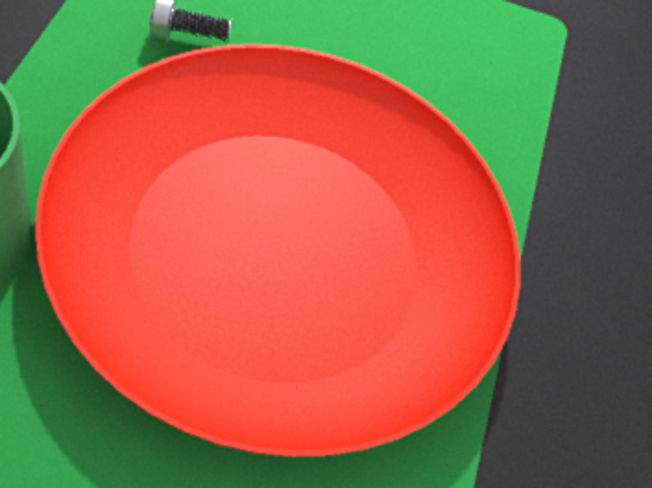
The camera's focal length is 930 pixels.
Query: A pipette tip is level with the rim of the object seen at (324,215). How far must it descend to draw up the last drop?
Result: about 2.9 cm
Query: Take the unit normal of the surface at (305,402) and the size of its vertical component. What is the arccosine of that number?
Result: about 21°
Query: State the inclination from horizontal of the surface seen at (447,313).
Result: about 24°
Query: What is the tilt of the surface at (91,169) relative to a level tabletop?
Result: about 30°
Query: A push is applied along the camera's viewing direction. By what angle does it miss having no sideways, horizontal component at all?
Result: about 35°
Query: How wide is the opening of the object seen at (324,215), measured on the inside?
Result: about 25.0 cm
